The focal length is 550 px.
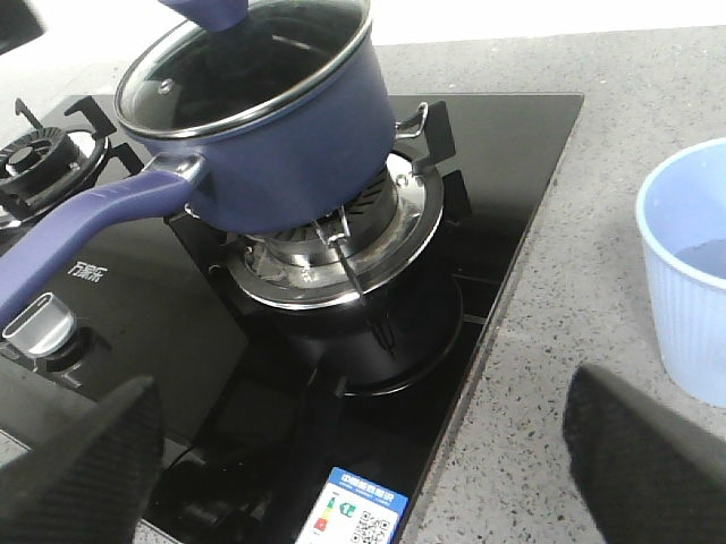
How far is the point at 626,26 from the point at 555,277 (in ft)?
0.983

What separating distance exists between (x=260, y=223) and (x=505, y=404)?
17.7 centimetres

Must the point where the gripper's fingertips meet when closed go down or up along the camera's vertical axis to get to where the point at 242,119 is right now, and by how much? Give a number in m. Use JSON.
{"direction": "up", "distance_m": 0.104}

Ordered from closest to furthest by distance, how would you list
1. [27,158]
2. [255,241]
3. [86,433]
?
[86,433] < [255,241] < [27,158]

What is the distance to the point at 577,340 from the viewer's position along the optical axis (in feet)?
1.033

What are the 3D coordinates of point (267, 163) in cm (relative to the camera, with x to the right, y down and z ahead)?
(-5.6, -5.3, 30.7)

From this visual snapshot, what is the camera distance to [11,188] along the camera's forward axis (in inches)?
24.43

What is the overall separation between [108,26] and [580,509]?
2.879 ft

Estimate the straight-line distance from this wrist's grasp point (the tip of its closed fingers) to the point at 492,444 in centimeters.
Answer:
19.6

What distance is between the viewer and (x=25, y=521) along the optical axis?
71 mm

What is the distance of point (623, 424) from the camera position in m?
0.095

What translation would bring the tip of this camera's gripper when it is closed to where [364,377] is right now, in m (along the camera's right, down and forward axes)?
(-0.002, 0.040, 0.222)

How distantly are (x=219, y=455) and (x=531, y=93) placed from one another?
1.243 feet

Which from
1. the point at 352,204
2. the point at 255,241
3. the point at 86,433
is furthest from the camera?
the point at 255,241

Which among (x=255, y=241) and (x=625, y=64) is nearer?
(x=255, y=241)

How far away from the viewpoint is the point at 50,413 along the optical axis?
1.327ft

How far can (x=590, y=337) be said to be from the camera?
1.029ft

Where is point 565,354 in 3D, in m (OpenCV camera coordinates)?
(0.111, 0.053, 0.312)

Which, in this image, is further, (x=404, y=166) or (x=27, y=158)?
(x=27, y=158)

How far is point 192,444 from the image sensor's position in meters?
0.346

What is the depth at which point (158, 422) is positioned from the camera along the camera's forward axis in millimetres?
115

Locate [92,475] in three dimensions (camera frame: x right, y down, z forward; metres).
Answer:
(-0.043, 0.034, 0.089)

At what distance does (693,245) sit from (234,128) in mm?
234

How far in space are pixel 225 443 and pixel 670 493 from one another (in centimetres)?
29.8

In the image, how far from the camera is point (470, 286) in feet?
1.183

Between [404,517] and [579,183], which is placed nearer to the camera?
[404,517]

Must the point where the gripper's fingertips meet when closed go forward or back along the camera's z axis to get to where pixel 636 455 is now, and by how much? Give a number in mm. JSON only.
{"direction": "back", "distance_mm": 25}
